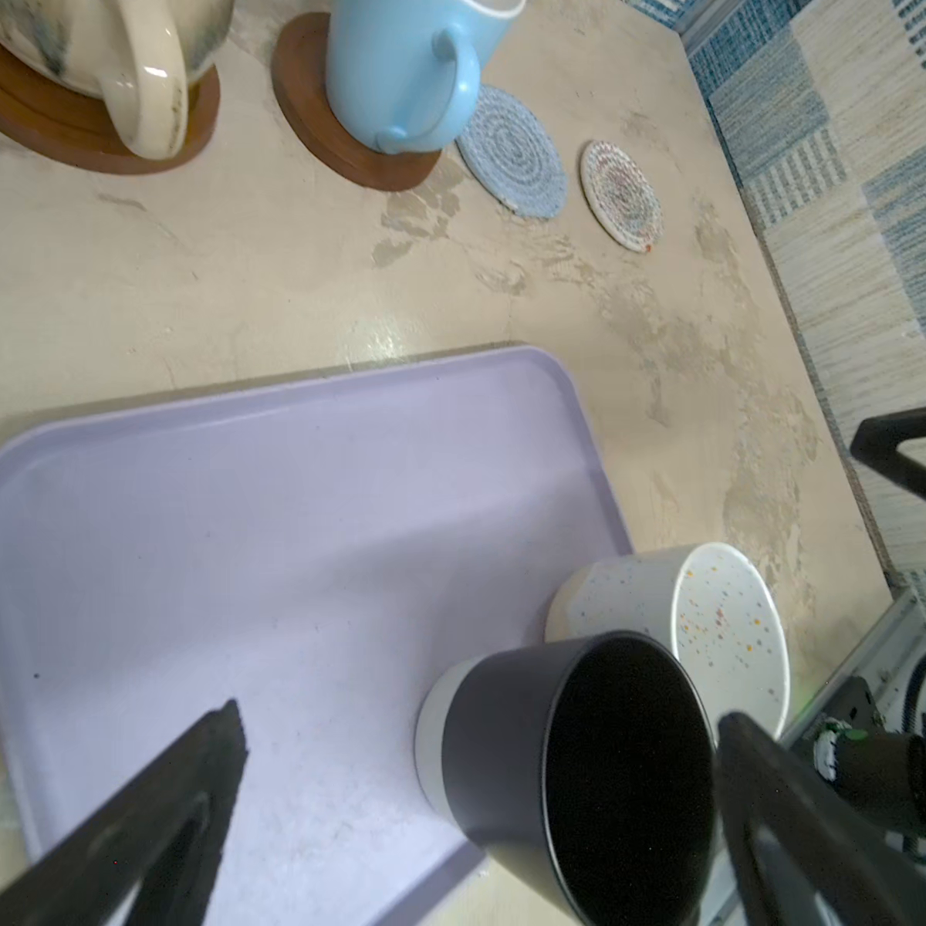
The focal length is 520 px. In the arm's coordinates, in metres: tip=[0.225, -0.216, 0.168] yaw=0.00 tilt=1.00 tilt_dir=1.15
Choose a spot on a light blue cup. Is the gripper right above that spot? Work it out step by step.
Light blue cup: at (406, 49)
Going straight down, the gripper lands at: (268, 715)
Gap right in the picture ≈ 0.003 m
Gap up in the picture ≈ 0.275 m
Picture right, in the arm's axes = (cos(yaw), sin(yaw)) = (cos(0.00), sin(0.00)) = (1.000, 0.000)
Picture up, in the arm's axes = (-sin(yaw), cos(yaw)) = (0.000, 1.000)
Move = gap right × picture right + gap up × picture up = 0.003 × (1.000, 0.000) + 0.275 × (0.000, 1.000) = (0.003, 0.275) m
Goal = tip + move = (0.225, -0.216) + (0.003, 0.275) = (0.228, 0.059) m
Distance to move = √(0.003² + 0.275²) = 0.275 m
Lined up (within 0.02 m)? 0.275 ≥ 0.02, so no
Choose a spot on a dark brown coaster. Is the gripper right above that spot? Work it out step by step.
Dark brown coaster: at (298, 65)
Going straight down, the gripper lands at: (268, 715)
Gap right in the picture ≈ -0.036 m, ignoring height (the point only appears right of the landing spot because of the viewpoint)
Gap up in the picture ≈ 0.319 m
Picture right, in the arm's axes = (cos(yaw), sin(yaw)) = (cos(0.00), sin(0.00)) = (1.000, 0.000)
Picture up, in the arm's axes = (-sin(yaw), cos(yaw)) = (0.000, 1.000)
Move = gap right × picture right + gap up × picture up = -0.036 × (1.000, 0.000) + 0.319 × (0.000, 1.000) = (-0.036, 0.319) m
Goal = tip + move = (0.225, -0.216) + (-0.036, 0.319) = (0.189, 0.103) m
Distance to move = √((-0.036)² + 0.319²) = 0.321 m
Lined up (within 0.02 m)? 0.321 ≥ 0.02, so no
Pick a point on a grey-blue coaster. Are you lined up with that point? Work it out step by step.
Grey-blue coaster: at (508, 152)
Going straight down, the gripper lands at: (268, 715)
Gap right in the picture ≈ 0.117 m
Gap up in the picture ≈ 0.358 m
Picture right, in the arm's axes = (cos(yaw), sin(yaw)) = (cos(0.00), sin(0.00)) = (1.000, 0.000)
Picture up, in the arm's axes = (-sin(yaw), cos(yaw)) = (0.000, 1.000)
Move = gap right × picture right + gap up × picture up = 0.117 × (1.000, 0.000) + 0.358 × (0.000, 1.000) = (0.117, 0.358) m
Goal = tip + move = (0.225, -0.216) + (0.117, 0.358) = (0.342, 0.142) m
Distance to move = √(0.117² + 0.358²) = 0.377 m
Lined up (within 0.02 m)? 0.377 ≥ 0.02, so no
